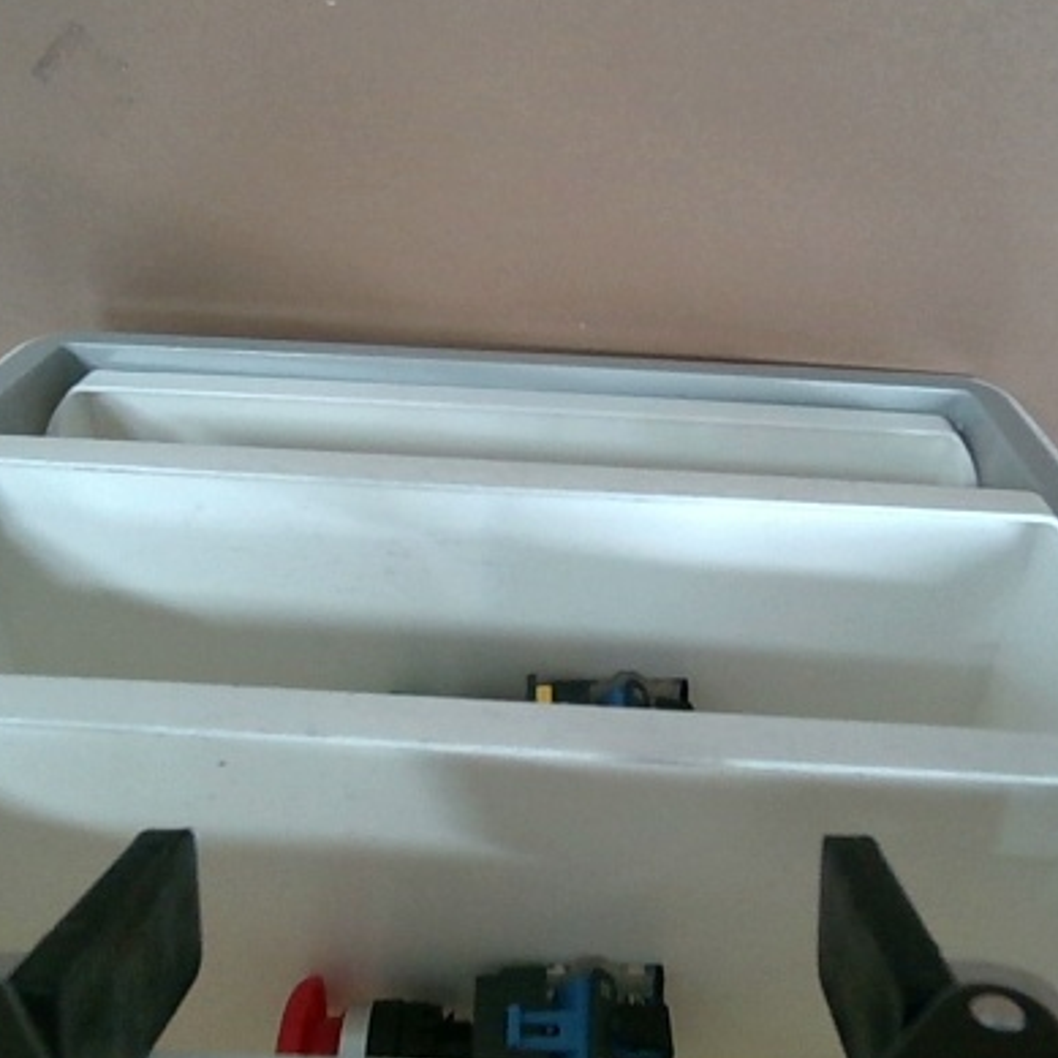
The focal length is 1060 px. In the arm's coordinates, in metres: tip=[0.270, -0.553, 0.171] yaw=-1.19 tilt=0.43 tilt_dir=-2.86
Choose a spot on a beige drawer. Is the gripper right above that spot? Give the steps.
Beige drawer: pixel (490, 771)
Where the gripper would land: (510, 894)
Gap right in the picture ~ -0.005 m
Gap up in the picture ~ 0.005 m
Picture right, in the arm's axes = (cos(yaw), sin(yaw)) = (cos(-1.19), sin(-1.19)) = (0.372, -0.928)
Picture up, in the arm's axes = (-sin(yaw), cos(yaw)) = (0.928, 0.372)
Move = gap right * picture right + gap up * picture up = -0.005 * (0.372, -0.928) + 0.005 * (0.928, 0.372) = (0.003, 0.007) m
New position = tip + move = (0.270, -0.553) + (0.003, 0.007) = (0.273, -0.546) m
Distance to move = sqrt(0.003**2 + 0.007**2) = 0.008 m
Lined up (within 0.02 m)? 0.008 < 0.02, so yes
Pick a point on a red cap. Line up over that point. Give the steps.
Red cap: pixel (305, 1021)
Where the gripper would land: (510, 894)
Gap right in the picture ~ -0.046 m
Gap up in the picture ~ -0.062 m
Picture right, in the arm's axes = (cos(yaw), sin(yaw)) = (cos(-1.19), sin(-1.19)) = (0.372, -0.928)
Picture up, in the arm's axes = (-sin(yaw), cos(yaw)) = (0.928, 0.372)
Move = gap right * picture right + gap up * picture up = -0.046 * (0.372, -0.928) + (-0.062) * (0.928, 0.372) = (-0.075, 0.020) m
New position = tip + move = (0.270, -0.553) + (-0.075, 0.020) = (0.195, -0.533) m
Distance to move = sqrt((-0.075)**2 + 0.020**2) = 0.078 m
Lined up to begin with (within 0.02 m)? 0.078 >= 0.02, so no
